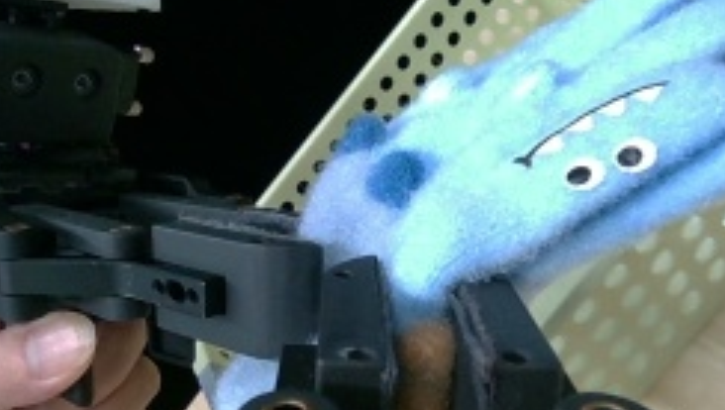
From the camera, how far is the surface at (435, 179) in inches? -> Maybe 3.7 inches.
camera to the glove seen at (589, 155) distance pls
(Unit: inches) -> The depth is 3.6 inches.
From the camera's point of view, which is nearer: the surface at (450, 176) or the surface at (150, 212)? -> Should be the surface at (450, 176).
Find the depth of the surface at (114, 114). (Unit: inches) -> Maybe 8.0 inches.
